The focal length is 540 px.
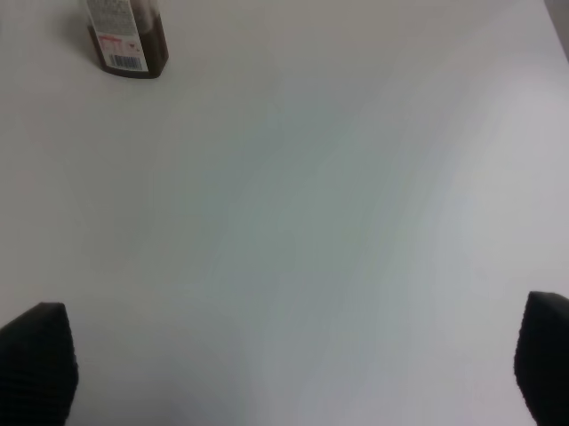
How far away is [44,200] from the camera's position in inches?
16.06

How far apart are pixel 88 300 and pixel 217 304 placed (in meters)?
0.084

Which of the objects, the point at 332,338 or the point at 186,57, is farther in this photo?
the point at 186,57

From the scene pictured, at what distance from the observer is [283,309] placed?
361 mm

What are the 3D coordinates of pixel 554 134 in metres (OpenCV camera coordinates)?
(0.235, -0.070, 0.480)

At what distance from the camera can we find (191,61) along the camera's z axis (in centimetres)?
52.0

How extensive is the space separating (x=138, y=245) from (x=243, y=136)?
135 millimetres

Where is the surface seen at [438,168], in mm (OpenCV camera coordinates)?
(126, -38, 448)

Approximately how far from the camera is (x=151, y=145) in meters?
0.448

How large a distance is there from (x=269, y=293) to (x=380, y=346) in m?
0.081

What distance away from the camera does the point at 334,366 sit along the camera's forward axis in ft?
1.109

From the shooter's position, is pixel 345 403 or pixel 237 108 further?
pixel 237 108

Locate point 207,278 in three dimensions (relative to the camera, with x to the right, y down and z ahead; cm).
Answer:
(-5.4, 4.4, 37.2)

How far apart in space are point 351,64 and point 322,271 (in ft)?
0.792

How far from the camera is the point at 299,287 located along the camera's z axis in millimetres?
372

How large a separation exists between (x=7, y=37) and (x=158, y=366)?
14.96 inches

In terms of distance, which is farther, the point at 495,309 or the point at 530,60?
the point at 530,60

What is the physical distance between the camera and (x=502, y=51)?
55.2 centimetres

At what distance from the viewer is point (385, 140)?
466 millimetres

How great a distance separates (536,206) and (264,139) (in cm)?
22.4

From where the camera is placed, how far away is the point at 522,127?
484 millimetres
